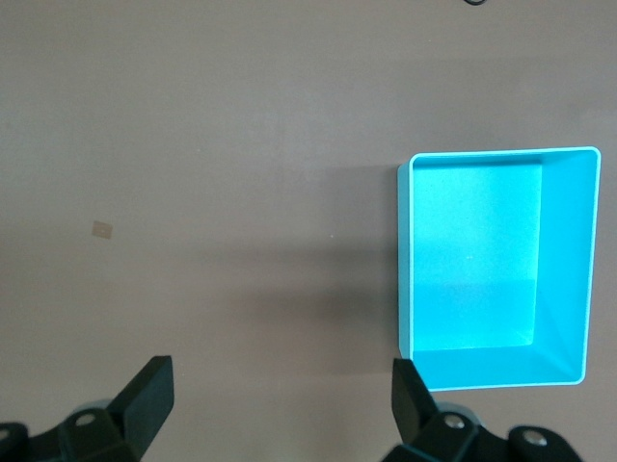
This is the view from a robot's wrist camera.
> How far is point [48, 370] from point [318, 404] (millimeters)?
443 mm
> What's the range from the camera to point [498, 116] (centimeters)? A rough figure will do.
55 cm
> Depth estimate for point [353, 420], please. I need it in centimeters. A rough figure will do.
62 cm
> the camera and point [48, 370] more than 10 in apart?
Yes
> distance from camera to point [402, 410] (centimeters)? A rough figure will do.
13 cm
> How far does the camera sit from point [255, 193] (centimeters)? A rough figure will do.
56 cm
